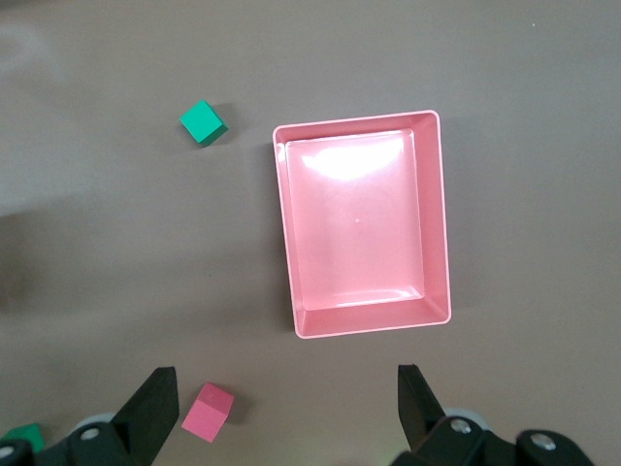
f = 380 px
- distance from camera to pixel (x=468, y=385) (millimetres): 690
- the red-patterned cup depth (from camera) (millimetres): no red-patterned cup in view
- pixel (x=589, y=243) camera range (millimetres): 654
